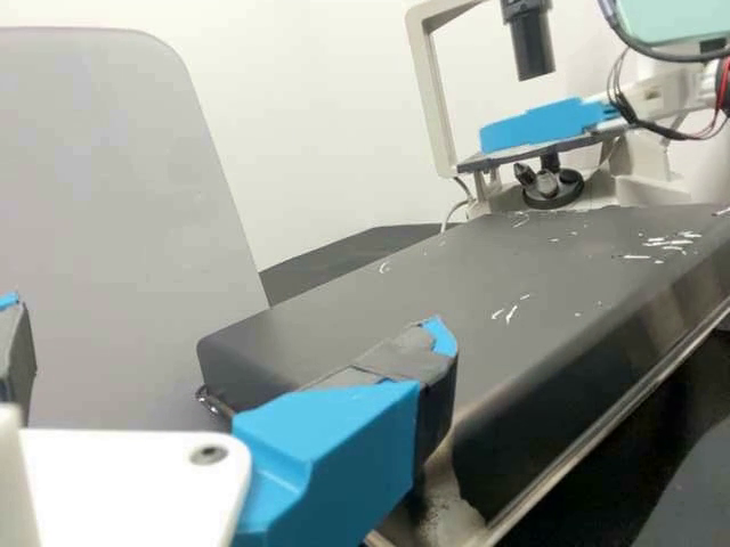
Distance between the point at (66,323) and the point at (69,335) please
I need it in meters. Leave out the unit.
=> 0.010
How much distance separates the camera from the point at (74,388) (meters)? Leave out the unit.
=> 0.399
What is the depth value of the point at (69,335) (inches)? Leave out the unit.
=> 15.6
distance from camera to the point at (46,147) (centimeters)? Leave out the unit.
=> 39.3
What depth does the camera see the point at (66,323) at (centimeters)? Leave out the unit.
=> 39.7
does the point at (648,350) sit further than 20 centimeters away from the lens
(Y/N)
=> Y
